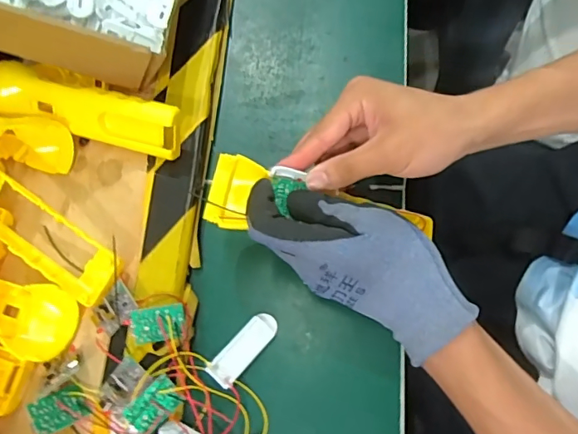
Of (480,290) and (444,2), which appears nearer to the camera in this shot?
(480,290)

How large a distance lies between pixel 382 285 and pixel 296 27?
256mm

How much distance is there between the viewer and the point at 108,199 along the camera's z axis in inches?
15.24

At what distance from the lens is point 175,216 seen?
376mm

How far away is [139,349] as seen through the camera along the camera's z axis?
1.133 ft

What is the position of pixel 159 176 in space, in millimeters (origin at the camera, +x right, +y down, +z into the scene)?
(-103, -32, 385)

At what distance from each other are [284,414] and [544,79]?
291 mm

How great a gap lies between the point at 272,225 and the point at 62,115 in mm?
213

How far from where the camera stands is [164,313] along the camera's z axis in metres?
0.34

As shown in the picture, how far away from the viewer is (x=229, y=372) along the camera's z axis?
341 millimetres

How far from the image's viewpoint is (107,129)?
0.38 metres

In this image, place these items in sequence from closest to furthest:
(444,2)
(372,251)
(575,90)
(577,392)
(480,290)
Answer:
(372,251), (575,90), (577,392), (480,290), (444,2)

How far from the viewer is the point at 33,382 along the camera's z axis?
0.36m

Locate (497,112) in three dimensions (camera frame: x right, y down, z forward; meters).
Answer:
(0.139, -0.069, 0.317)

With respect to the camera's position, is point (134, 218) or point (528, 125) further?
point (134, 218)

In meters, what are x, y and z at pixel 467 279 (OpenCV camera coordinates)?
(0.187, 0.066, 0.501)

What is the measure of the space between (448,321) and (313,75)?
0.777ft

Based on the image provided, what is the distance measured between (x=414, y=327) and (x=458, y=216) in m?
0.26

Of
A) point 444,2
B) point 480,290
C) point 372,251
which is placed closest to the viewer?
point 372,251

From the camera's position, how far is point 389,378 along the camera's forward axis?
338 mm

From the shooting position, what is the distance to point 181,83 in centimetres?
41.0

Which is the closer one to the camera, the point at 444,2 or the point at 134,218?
the point at 134,218

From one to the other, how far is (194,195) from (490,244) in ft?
1.00
